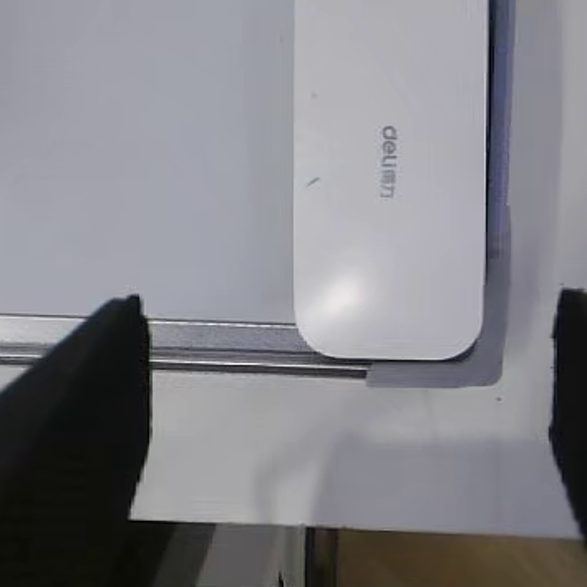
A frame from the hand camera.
For alignment with the eraser at 392,156, is a rightward move of the end effector required? Write 1 for yes and 0 for no. 1
Along the approach direction, how far must the gripper still advance to reach the eraser at 392,156 in mm? A rough figure will do. Answer in a sentence. The along-axis distance from the fingertips to the eraser at 392,156 works out to 135 mm.
